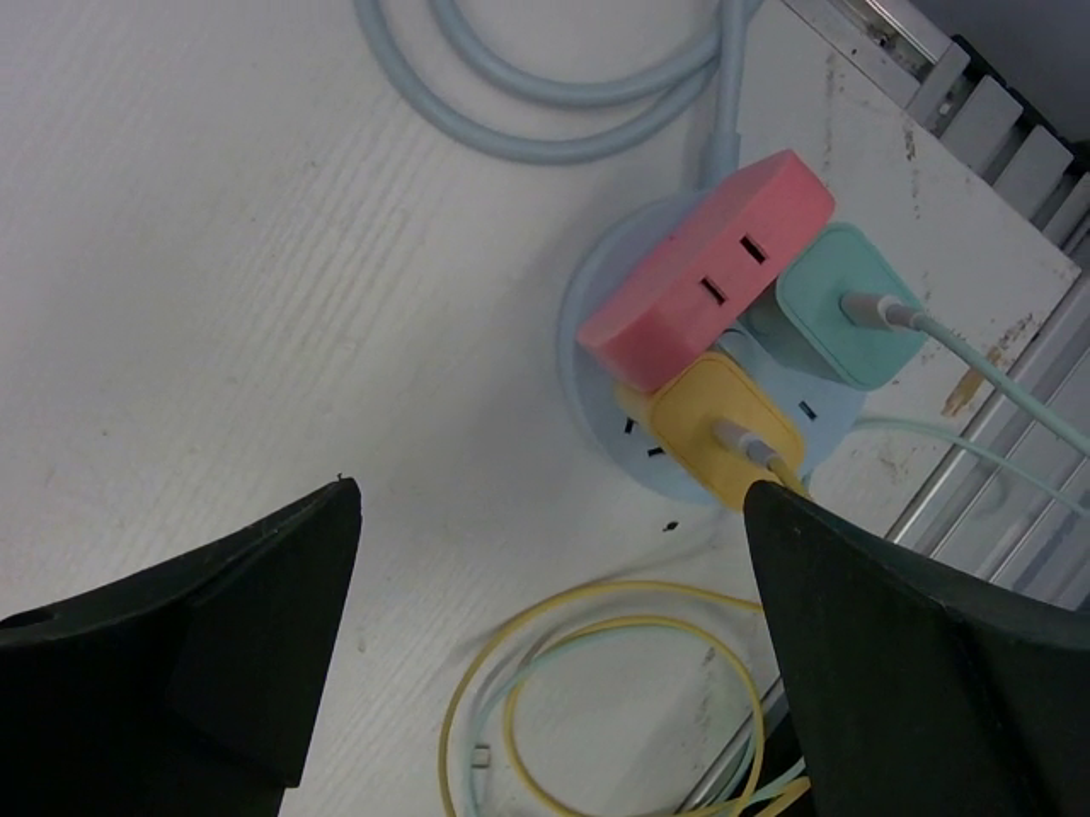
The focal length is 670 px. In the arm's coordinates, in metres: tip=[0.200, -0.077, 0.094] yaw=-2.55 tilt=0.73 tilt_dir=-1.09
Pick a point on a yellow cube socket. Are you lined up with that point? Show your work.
Yellow cube socket: pixel (712, 390)
Where the gripper would land if it went straight down: (530, 434)
Error right in the picture ≈ 0.046 m
Error up in the picture ≈ 0.021 m
Picture right, in the arm's axes = (cos(yaw), sin(yaw)) = (cos(-2.55), sin(-2.55)) = (-0.830, -0.558)
Picture up, in the arm's axes = (-sin(yaw), cos(yaw)) = (0.558, -0.830)
Move = error right × picture right + error up × picture up = 0.046 × (-0.830, -0.558) + 0.021 × (0.558, -0.830) = (-0.026, -0.043) m
Target = tip + move = (0.200, -0.077) + (-0.026, -0.043) = (0.174, -0.120) m
Distance to move = √((-0.026)² + (-0.043)²) = 0.050 m
Lined up (within 0.02 m)? 0.050 ≥ 0.02, so no
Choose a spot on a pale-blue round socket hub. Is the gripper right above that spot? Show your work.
Pale-blue round socket hub: pixel (634, 237)
Where the gripper would land if it went straight down: (530, 434)
Error right in the picture ≈ 0.035 m
Error up in the picture ≈ 0.066 m
Picture right, in the arm's axes = (cos(yaw), sin(yaw)) = (cos(-2.55), sin(-2.55)) = (-0.830, -0.558)
Picture up, in the arm's axes = (-sin(yaw), cos(yaw)) = (0.558, -0.830)
Move = error right × picture right + error up × picture up = 0.035 × (-0.830, -0.558) + 0.066 × (0.558, -0.830) = (0.008, -0.074) m
Target = tip + move = (0.200, -0.077) + (0.008, -0.074) = (0.208, -0.151) m
Distance to move = √(0.008² + (-0.074)²) = 0.074 m
Lined up (within 0.02 m)? 0.074 ≥ 0.02, so no
